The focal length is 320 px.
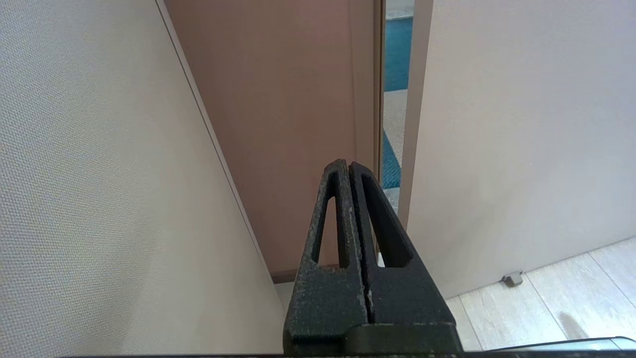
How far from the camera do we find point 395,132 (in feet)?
4.869

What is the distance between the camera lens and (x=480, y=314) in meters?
0.810

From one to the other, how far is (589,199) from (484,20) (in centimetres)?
51.8

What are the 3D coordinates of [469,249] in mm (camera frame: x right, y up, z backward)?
(346, -151, -754)

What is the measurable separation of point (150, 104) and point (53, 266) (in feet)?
0.731

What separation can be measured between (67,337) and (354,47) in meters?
0.584

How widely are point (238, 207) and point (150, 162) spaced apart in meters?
0.318

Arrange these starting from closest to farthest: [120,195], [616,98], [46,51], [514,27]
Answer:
1. [46,51]
2. [120,195]
3. [514,27]
4. [616,98]

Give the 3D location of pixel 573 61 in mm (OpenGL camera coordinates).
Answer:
(352, 172, -450)

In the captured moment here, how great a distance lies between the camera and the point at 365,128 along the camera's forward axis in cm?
72.2

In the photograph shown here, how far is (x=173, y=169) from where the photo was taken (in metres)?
0.411

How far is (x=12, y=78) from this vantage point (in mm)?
208

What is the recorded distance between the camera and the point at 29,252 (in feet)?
0.656

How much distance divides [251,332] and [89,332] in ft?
1.353

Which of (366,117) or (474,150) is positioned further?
(366,117)

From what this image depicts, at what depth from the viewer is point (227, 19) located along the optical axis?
1.832 ft

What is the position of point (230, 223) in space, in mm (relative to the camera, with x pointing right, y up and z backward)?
(-167, -72, -605)

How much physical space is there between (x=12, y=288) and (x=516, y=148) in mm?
645

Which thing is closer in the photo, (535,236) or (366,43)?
(366,43)

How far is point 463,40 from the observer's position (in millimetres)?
418

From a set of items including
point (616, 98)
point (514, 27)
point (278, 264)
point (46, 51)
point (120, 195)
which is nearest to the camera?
point (46, 51)

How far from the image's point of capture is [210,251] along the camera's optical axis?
0.486 m

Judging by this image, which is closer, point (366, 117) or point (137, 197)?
point (137, 197)
